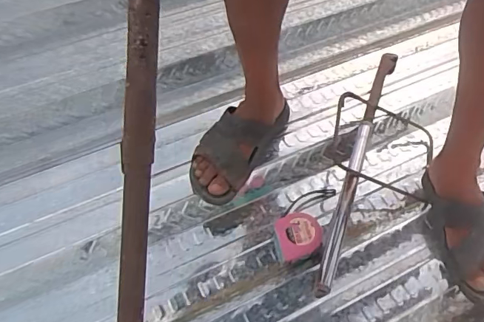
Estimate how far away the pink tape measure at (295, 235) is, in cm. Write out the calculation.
Endpoints: (295, 212), (295, 263)
True size ≈ 8.8 cm
Apparent size = 263 − 212 = 51 px
Focal length ≈ 440 px
Distance = focal length × true size / apparent size = 440 × 8.8 / 51 = 75.9 cm
